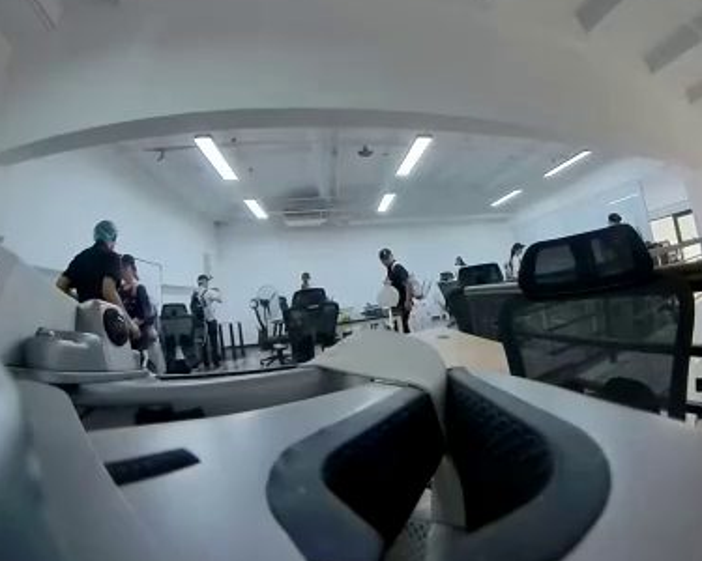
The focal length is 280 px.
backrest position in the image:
x=596, y=326
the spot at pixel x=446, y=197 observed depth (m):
5.1
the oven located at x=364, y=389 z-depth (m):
Not in this picture.
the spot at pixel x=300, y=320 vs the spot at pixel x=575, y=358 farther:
spot at pixel x=300, y=320
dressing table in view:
0.
